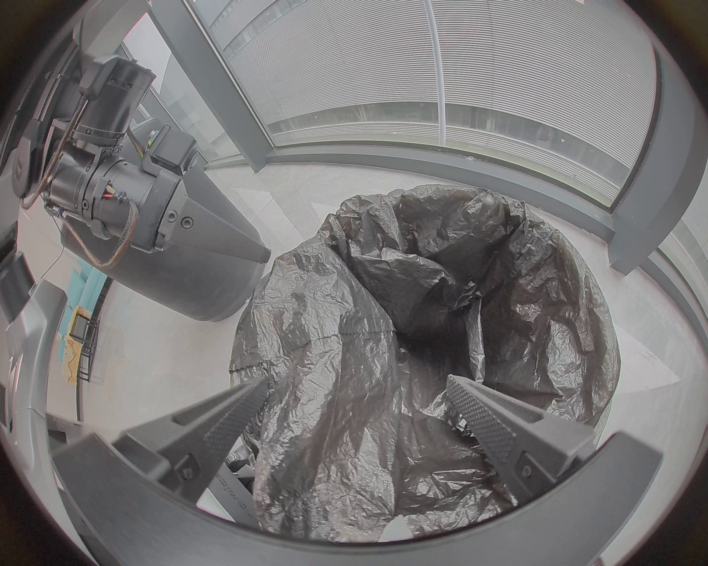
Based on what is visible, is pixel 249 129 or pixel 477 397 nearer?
pixel 477 397

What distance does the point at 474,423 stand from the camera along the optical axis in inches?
2.51

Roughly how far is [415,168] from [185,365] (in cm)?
101.1

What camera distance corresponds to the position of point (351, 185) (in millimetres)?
562

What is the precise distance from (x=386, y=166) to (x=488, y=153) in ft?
1.024

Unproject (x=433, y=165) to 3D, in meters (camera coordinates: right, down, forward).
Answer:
(0.228, -0.331, 0.461)

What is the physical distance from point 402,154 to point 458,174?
18.1 cm

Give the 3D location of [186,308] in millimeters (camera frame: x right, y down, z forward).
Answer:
(-455, 70, 415)

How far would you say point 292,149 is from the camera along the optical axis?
74.4 cm

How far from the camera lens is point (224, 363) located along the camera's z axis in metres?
0.466

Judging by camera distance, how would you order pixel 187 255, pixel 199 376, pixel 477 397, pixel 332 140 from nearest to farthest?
pixel 477 397 < pixel 187 255 < pixel 199 376 < pixel 332 140

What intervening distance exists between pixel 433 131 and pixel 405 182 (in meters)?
0.184

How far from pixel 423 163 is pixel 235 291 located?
25.67 inches

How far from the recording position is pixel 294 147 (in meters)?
0.752

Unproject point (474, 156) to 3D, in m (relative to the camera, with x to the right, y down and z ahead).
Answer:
(0.345, -0.362, 0.423)

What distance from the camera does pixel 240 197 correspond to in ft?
2.485

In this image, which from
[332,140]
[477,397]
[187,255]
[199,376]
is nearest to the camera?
[477,397]

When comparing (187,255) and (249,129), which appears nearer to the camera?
(187,255)

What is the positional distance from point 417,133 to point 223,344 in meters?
0.878

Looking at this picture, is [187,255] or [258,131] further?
[258,131]

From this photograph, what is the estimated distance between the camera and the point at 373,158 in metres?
0.548

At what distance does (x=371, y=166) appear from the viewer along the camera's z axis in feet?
1.905

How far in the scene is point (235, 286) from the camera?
481 mm
